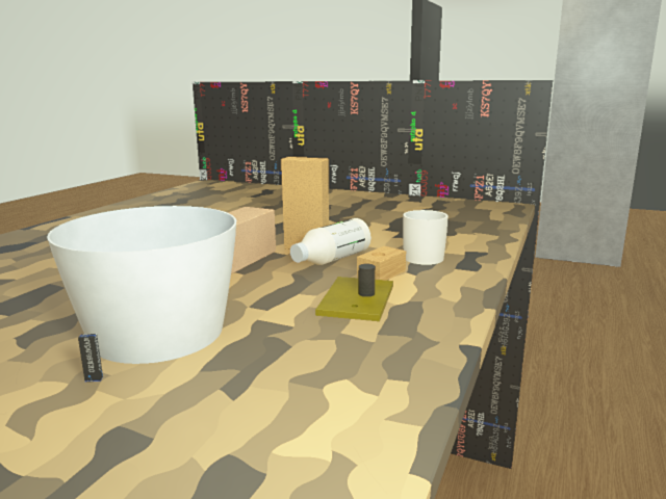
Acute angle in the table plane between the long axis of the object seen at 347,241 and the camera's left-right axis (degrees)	46
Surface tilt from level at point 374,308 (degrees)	0
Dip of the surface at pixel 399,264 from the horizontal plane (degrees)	90
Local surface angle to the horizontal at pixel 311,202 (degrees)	90
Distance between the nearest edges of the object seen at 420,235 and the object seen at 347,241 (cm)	5.7
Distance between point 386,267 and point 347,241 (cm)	10.6
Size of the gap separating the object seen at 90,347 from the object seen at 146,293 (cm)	2.2
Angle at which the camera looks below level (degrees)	17
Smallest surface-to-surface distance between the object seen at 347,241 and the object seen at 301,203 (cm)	0.8
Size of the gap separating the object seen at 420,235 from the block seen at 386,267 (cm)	4.0
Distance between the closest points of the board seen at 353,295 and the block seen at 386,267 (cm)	0.8
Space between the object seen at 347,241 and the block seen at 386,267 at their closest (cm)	5.4
